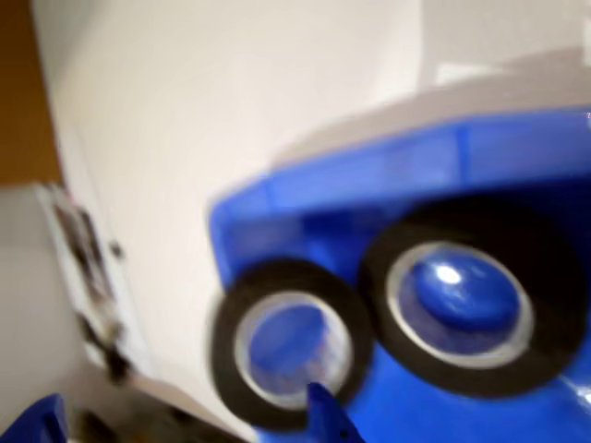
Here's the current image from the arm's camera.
**Question:** Is it more than 5.3 inches from the camera to the spot at column 217, row 78? Return a boolean.
**Answer:** true

**Question:** Checking: how far is the spot at column 135, row 38 from my camera right now?
**Answer:** The spot at column 135, row 38 sits about 8.5 inches away.

**Question:** What depth does the camera see the spot at column 555, row 314 at?
**Answer:** About 3.9 inches from the camera.

**Question:** What distance separates the spot at column 255, row 79 from the camera?
**Answer:** Estimated at 6.4 inches.

**Question:** The spot at column 187, row 66 or the spot at column 367, row 93, which one's closer?
**Answer:** Going with the spot at column 367, row 93.

**Question:** How far is the spot at column 312, row 27 from where the picture was taken?
**Answer:** That's 5.3 inches.

**Question:** How far does the spot at column 555, row 314 sit from the spot at column 367, row 93?
**Answer:** 4.0 inches or so.

